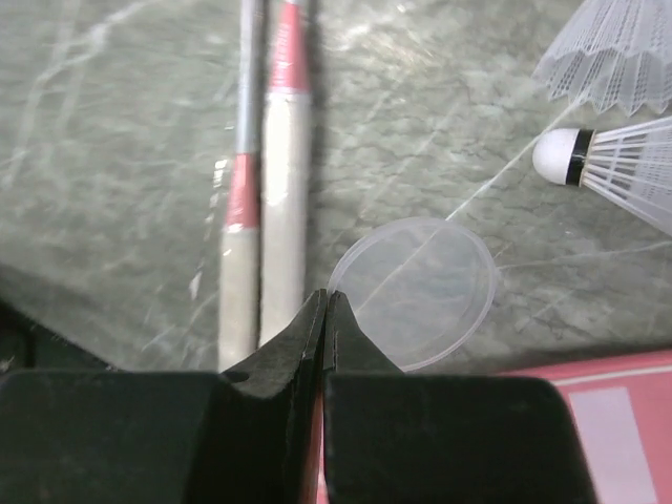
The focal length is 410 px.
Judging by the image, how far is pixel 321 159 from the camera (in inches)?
9.89

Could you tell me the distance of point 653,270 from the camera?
21.1 centimetres

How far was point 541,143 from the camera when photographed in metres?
0.200

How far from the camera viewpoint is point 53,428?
0.031 m

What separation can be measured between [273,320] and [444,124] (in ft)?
0.516

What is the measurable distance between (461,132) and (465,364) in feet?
0.460

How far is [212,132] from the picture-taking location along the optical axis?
0.886 ft

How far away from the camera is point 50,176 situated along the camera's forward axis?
32.6 centimetres

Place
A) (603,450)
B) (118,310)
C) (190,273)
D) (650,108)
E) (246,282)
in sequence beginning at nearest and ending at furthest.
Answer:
1. (650,108)
2. (603,450)
3. (246,282)
4. (190,273)
5. (118,310)

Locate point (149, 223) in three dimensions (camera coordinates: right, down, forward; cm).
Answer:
(-14.5, -2.0, 30.7)

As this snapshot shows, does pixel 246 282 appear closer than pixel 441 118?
No

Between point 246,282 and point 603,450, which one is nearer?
point 603,450

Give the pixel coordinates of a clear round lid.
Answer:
(415, 292)

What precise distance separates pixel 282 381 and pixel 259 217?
0.205 metres

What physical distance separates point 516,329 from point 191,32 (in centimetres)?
26.9

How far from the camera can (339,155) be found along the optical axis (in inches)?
9.73

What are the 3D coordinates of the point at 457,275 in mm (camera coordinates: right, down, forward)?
(67, 15, 244)

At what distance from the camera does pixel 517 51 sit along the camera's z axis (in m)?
0.204
